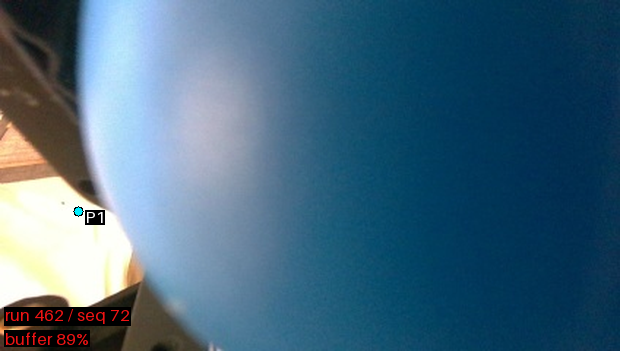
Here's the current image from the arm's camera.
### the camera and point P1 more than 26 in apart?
No

